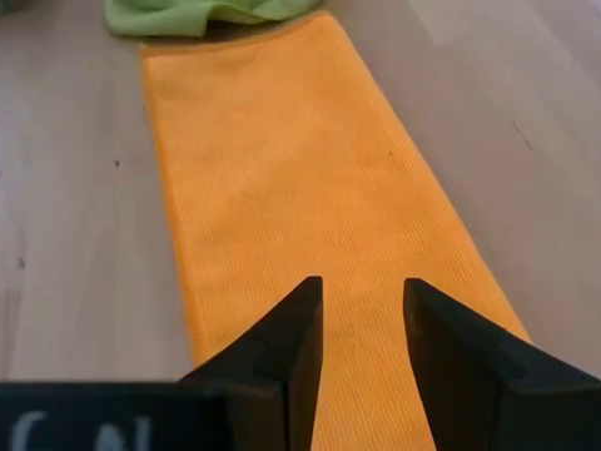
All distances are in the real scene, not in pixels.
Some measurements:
How much distance lies between pixel (301, 385) and pixel (134, 353), point to point? Answer in a sentence.
The real-world distance between pixel (301, 385) and pixel (134, 353) is approximately 0.160 m.

What's the range from the camera to pixel (301, 385)? Answer in a sentence.
Pixel (301, 385) has a depth from the camera of 0.069 m.

Compare pixel (175, 256) with pixel (522, 40): which one is closer to the camera? Answer in a sentence.
Looking at pixel (175, 256) and pixel (522, 40), what sits nearer the lens is pixel (175, 256).

Camera distance of pixel (362, 35)? Answer in a sentence.
The range from the camera to pixel (362, 35) is 0.307 m.

What distance is pixel (134, 353) from the camera at? Answer in a sentence.
From the viewpoint of this photo, pixel (134, 353) is 0.203 m away.

